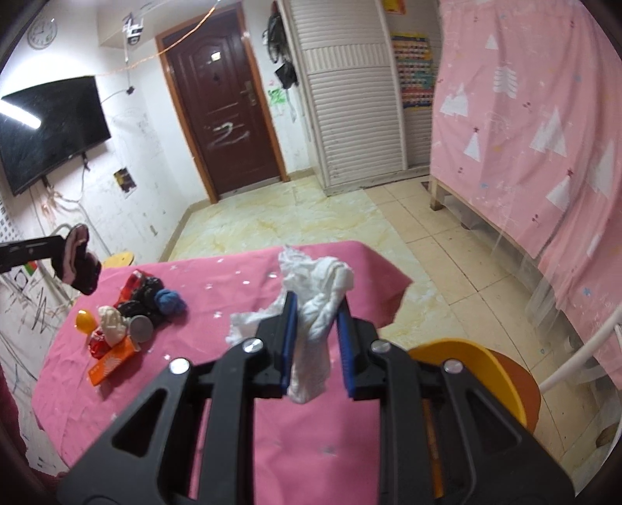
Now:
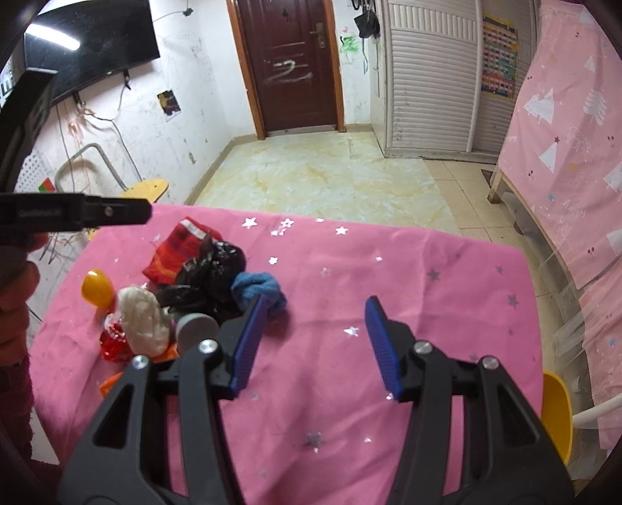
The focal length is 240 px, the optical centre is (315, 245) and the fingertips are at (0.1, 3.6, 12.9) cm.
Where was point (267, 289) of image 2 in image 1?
[169, 295]
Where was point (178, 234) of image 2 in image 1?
[131, 280]
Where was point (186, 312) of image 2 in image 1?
[133, 315]
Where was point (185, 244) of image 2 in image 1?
[135, 284]
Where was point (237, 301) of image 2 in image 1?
[158, 306]
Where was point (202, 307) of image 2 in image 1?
[141, 312]
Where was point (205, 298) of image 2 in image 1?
[143, 307]
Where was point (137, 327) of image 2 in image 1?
[108, 323]
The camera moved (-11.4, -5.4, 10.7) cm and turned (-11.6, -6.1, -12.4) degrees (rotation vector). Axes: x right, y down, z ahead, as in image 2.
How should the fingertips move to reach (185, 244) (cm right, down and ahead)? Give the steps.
Same point in image 1: (135, 284)
Lens distortion: large, but it has little effect on this depth
Without the rotation = (135, 284) rotated by (11.6, 6.1, 12.4) degrees = (173, 200)
Shift in y = 200 - 244 = -44 px
Pixels from centre = 200 - 245 = -45 px
Depth = (focal length × move down - pixels from centre × move ahead) / shift = (240 × (-5.4) - (-45) × 10.7) / (-44) = (-1296 - (-481.5)) / (-44) = -814.5 / (-44) = 18.5 cm
Right of the camera ≈ -11.1 cm
Down from the camera ≈ 0.0 cm
From the fingertips = (right, down, depth) - fingertips = (-11.1, 0.0, 18.5) - (0.1, 3.6, 12.9) = (-11.2, -3.6, 5.6) cm
Between the fingers? no
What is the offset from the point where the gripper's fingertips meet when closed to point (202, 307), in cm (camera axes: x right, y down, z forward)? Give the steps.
Same point in image 1: (141, 312)
Lens distortion: large, but it has little effect on this depth
Without the rotation = (141, 312) rotated by (11.6, 6.1, 12.4) degrees = (176, 227)
Shift in y = 227 - 307 = -80 px
Pixels from centre = 227 - 245 = -18 px
Depth = (focal length × move down - pixels from centre × move ahead) / shift = (240 × (-5.4) - (-18) × 10.7) / (-80) = (-1296 - (-192.6)) / (-80) = -1103.4 / (-80) = 13.8 cm
Right of the camera ≈ -7.2 cm
Down from the camera ≈ 4.0 cm
From the fingertips = (right, down, depth) - fingertips = (-7.2, 4.0, 13.8) - (0.1, 3.6, 12.9) = (-7.3, 0.4, 0.9) cm
Between the fingers? no
